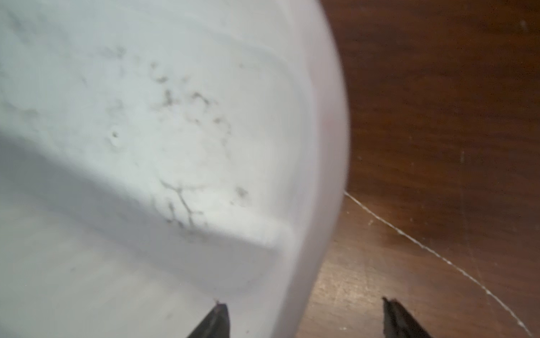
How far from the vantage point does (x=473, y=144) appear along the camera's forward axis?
3.50 inches

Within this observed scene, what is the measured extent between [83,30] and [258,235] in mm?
116

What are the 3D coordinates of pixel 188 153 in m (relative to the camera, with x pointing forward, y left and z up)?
(0.116, 0.037, 0.007)

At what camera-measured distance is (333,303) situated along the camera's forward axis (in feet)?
0.41

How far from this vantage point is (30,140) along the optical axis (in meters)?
0.15

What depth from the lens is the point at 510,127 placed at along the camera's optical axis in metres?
0.08

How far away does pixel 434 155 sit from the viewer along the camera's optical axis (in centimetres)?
9.4

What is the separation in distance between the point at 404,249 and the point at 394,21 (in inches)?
3.58

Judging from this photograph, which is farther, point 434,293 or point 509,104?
point 434,293

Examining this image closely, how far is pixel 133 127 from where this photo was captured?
0.12 m

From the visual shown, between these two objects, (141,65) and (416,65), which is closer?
(416,65)

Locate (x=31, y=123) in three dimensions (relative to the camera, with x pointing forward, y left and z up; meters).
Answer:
(0.146, 0.129, 0.022)

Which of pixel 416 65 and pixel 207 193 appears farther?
pixel 207 193

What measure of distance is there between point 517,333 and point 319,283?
0.308ft

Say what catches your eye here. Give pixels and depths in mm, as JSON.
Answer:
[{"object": "white tub", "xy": [111, 151], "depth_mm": 132}]

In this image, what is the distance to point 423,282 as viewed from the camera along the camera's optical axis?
107mm

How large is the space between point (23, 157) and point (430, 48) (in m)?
0.22

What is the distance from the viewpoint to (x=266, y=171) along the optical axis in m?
0.11
